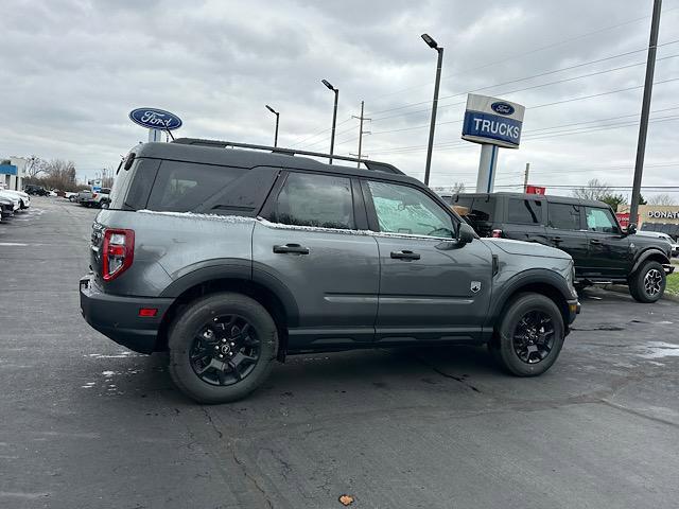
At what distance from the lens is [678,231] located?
1667 inches

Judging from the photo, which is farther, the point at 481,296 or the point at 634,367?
the point at 634,367

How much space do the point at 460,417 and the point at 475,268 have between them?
1.41 m

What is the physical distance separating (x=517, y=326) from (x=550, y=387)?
0.65 meters

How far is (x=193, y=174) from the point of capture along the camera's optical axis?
4.29 meters

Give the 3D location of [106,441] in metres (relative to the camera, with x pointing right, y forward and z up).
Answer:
(-1.51, 3.59, -1.22)

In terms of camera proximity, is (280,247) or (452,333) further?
(452,333)

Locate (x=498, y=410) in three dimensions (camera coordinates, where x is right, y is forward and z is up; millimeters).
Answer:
(1311, 4566, -1294)

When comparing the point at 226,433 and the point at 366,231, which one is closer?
the point at 226,433

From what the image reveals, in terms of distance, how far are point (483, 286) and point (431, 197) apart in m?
0.96

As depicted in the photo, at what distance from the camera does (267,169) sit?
14.8 feet

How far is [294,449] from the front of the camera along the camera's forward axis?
3643 mm

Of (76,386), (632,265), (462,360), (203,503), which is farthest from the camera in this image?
(632,265)

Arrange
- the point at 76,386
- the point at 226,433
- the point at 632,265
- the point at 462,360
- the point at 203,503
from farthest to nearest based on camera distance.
the point at 632,265, the point at 462,360, the point at 76,386, the point at 226,433, the point at 203,503

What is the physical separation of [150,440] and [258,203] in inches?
75.1

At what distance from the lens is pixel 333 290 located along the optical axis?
4.52 meters

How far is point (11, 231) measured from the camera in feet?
63.0

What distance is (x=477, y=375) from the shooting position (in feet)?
18.2

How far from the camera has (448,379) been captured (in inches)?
213

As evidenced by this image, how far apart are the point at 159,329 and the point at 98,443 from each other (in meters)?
0.92

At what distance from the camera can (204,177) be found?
14.2 feet

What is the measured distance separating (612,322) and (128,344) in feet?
25.7

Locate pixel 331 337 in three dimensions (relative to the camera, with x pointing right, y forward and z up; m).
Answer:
(-0.07, 4.59, -0.69)
